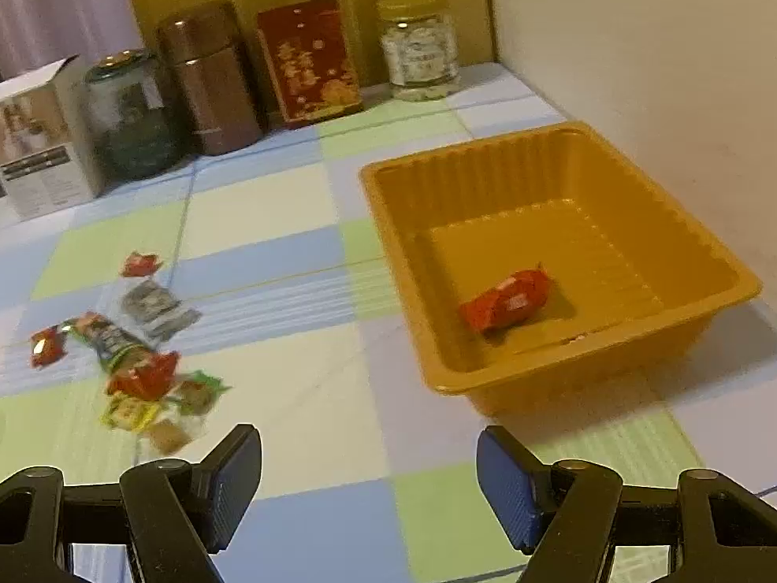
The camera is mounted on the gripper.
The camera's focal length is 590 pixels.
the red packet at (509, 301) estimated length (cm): 6
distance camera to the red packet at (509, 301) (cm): 39
